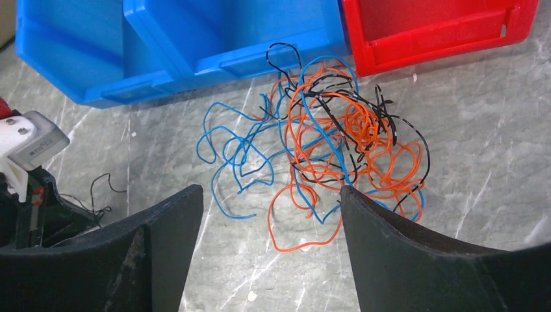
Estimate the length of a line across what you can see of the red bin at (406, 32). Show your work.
Real size ≈ 12.4 cm
Edge pixels: (349, 38), (525, 38)
Apparent size = 525 − 349 = 176 px
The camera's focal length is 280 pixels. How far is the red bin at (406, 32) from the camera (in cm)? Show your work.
Depth = focal length × real size / apparent size = 280 × 12.4 / 176 = 19.7 cm
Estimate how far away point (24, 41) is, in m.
0.268
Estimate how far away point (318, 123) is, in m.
0.269
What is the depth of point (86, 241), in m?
0.074
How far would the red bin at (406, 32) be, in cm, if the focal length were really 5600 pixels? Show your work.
Depth = focal length × real size / apparent size = 5600 × 12.4 / 176 = 394.5 cm
